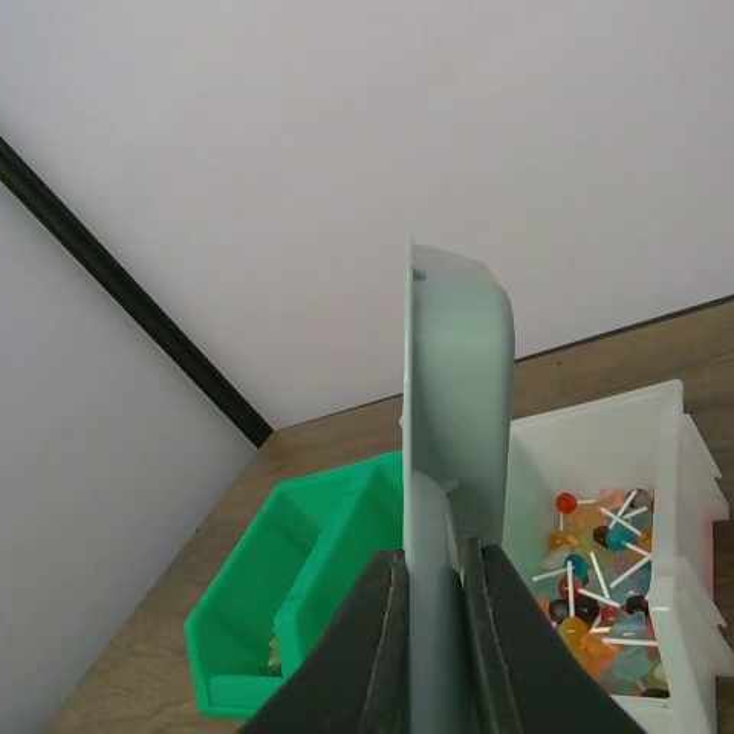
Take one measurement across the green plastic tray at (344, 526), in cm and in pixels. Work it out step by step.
Actual size: about 21.9 cm
Opposite edges: (196, 684), (391, 453)
Apparent size = sqrt((391 - 196)^2 + (684 - 453)^2) = 302 px
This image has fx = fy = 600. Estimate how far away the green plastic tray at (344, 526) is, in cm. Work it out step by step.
Distance from the camera = focal length * actual size / apparent size = 600 * 21.9 / 302 = 43.5 cm
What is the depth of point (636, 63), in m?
0.444
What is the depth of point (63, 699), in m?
0.678
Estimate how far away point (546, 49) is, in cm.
46.1
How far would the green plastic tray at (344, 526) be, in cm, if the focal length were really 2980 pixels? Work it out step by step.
Distance from the camera = focal length * actual size / apparent size = 2980 * 21.9 / 302 = 216.1 cm
